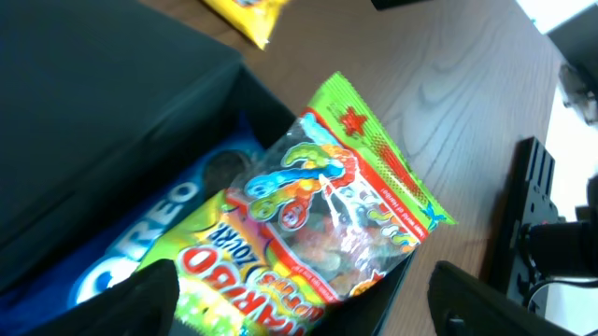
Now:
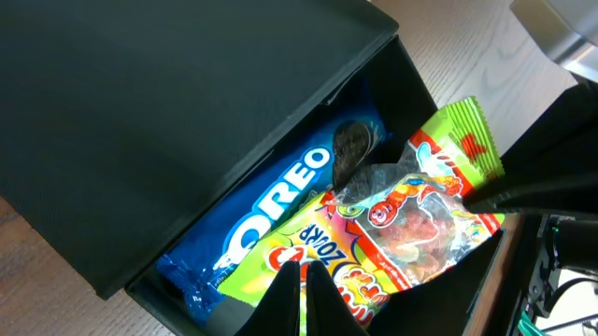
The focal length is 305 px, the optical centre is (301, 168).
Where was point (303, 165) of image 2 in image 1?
[167, 202]
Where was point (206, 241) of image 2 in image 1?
[48, 291]
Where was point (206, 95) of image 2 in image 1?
[19, 145]
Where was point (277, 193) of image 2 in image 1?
[136, 233]
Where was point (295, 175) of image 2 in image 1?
[157, 213]
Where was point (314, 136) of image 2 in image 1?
[182, 173]
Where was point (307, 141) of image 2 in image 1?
[175, 178]
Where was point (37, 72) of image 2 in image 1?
out of view
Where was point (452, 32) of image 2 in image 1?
[374, 55]
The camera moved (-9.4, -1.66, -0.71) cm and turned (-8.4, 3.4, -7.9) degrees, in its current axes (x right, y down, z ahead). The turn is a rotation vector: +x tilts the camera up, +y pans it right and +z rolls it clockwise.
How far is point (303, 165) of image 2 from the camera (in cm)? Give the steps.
Match in image 1: (167, 202)
Lens distortion: small
Corrected for the turn = (167, 202) rotated by (8.4, -3.4, 7.9) degrees = (145, 137)
Shift in x = 145 - 303 = -158 px
Pixels from centre = 145 - 301 = -156 px
Depth = (focal length * move right - pixels from centre * move ahead) / shift = (305 * (-9.4) - (-156) * (-0.71)) / (-158) = (-2867 - 110.76) / (-158) = -2977.76 / (-158) = 18.8 cm
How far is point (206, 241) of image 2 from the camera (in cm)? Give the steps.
Match in image 1: (48, 291)
Lens distortion: small
Corrected for the turn = (48, 291) rotated by (8.4, -3.4, 7.9) degrees = (15, 210)
Shift in x = 15 - 206 = -191 px
Pixels from centre = 15 - 301 = -286 px
Depth = (focal length * move right - pixels from centre * move ahead) / shift = (305 * (-9.4) - (-286) * (-0.71)) / (-191) = (-2867 - 203.06) / (-191) = -3070.06 / (-191) = 16.1 cm
